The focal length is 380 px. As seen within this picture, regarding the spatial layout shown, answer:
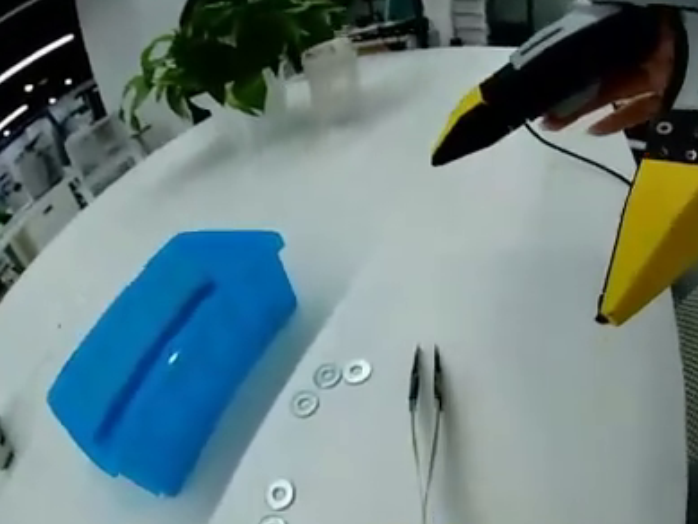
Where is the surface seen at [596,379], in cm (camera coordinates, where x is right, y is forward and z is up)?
(12.5, 15.5, -5.6)

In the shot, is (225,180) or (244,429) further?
(225,180)

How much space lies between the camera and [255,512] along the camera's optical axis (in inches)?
5.93

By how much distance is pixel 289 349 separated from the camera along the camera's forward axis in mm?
229

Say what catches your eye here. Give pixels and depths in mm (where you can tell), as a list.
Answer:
- container (171, 349)
- tweezers (417, 388): 179 mm

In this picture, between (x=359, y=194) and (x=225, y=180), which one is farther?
(x=225, y=180)

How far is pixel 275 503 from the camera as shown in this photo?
0.152 metres

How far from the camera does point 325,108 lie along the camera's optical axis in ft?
1.893

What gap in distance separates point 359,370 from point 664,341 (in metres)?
0.180

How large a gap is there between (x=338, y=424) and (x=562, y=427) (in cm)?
11.1

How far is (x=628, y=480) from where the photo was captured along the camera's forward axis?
0.111 m

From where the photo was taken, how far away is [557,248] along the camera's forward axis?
24.0 cm

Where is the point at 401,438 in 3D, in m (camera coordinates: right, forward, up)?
(0.023, 0.163, -0.083)

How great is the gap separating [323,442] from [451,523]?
7.4cm

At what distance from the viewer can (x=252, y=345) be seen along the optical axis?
0.222m

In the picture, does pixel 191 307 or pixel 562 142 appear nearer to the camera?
pixel 191 307

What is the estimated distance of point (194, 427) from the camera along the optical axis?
181 mm

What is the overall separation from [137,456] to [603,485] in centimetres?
21.8
